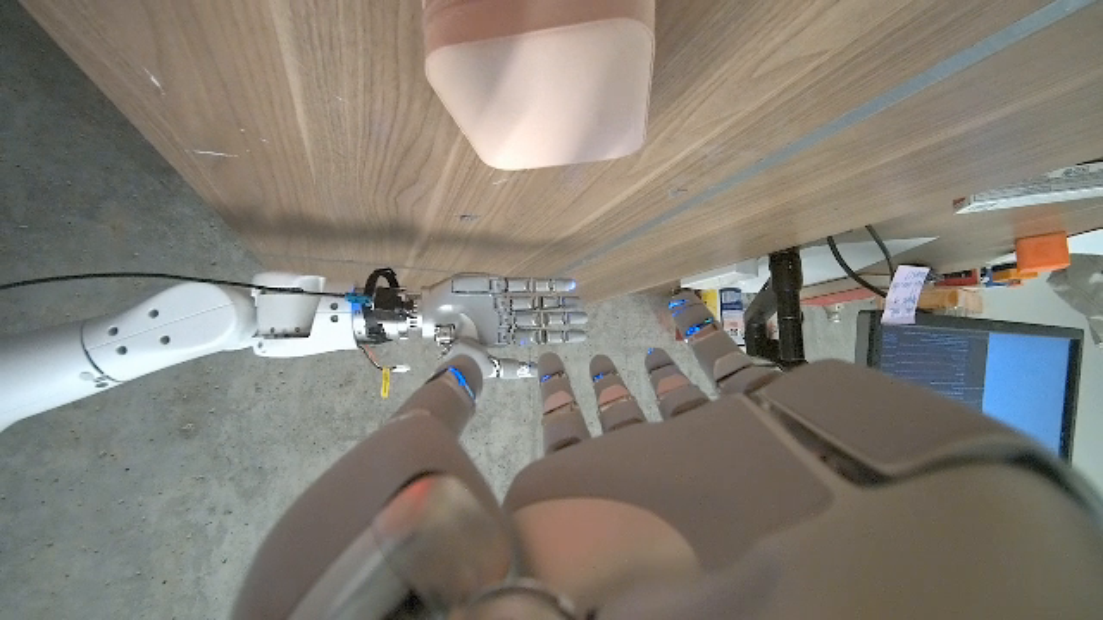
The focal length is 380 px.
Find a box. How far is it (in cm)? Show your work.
Position in the image: (538, 78)
Edge pixels: (429, 85), (650, 85)
Apparent size = 650 - 429 = 221 px
Actual size ≈ 9.7 cm
Distance = focal length · actual size / apparent size = 380 · 9.7 / 221 = 16.7 cm
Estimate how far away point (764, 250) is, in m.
0.594
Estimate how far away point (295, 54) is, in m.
0.215
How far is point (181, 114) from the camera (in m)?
0.263
